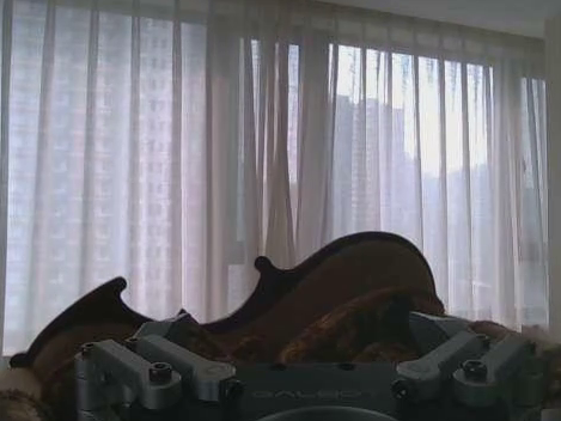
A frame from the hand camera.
### Quick one: the spot at column 493, row 154 nearer the lens than the spot at column 313, row 334? (yes/no)
No

### Depth comparison between the spot at column 193, row 116 and the spot at column 514, row 246: which is farther?
That's the spot at column 514, row 246.

### I want to know how far the spot at column 170, row 230 is from the camera. (Unit: m)
2.31 m.

### Say how far the spot at column 514, row 246 is from the spot at column 284, row 25. (Unit: m)
My estimate is 1.96 m.

### How far is the spot at column 284, row 25 from me, looking through this camera (m)?
Approximately 2.56 m.

### How far is the spot at column 543, row 146 from where the picture was taken (m)?
I'd estimate 3.07 m.

